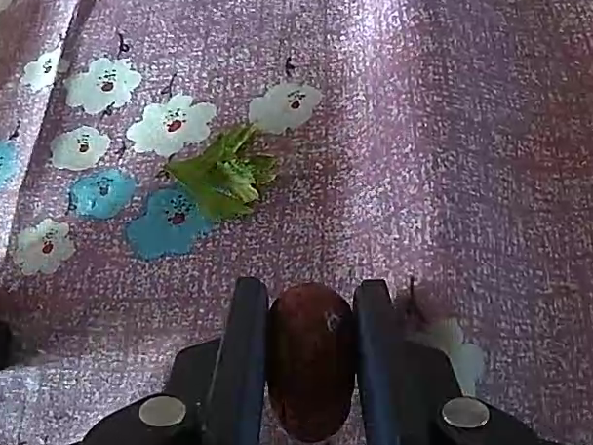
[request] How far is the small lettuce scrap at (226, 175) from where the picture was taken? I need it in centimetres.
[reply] 16.1
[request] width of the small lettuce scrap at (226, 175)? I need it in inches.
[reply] 1.0
